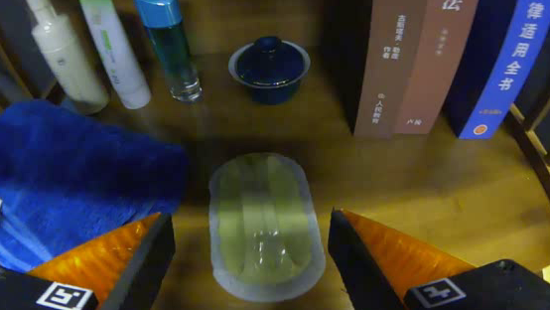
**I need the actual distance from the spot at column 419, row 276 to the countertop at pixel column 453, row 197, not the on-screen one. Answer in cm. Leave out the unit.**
17.3

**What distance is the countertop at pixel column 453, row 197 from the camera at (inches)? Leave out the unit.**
9.3

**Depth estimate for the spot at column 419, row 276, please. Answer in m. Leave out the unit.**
0.094

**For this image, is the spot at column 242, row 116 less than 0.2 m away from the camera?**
no

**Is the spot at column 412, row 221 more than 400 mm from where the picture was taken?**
no

